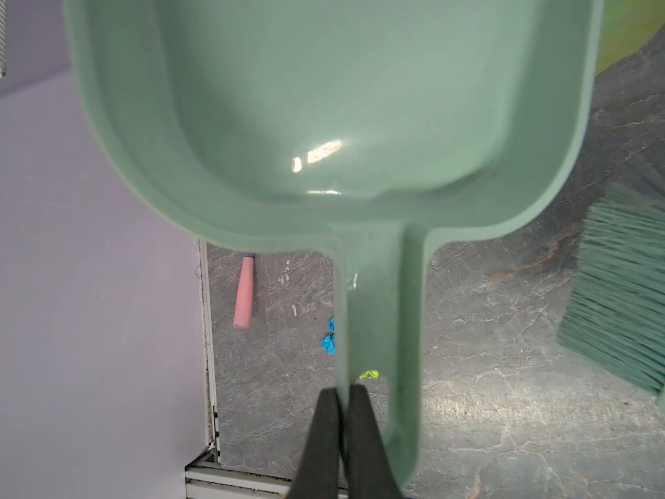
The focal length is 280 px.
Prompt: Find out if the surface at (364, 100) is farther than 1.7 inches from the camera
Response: yes

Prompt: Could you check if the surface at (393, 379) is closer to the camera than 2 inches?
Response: no

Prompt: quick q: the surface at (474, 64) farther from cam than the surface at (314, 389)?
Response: no

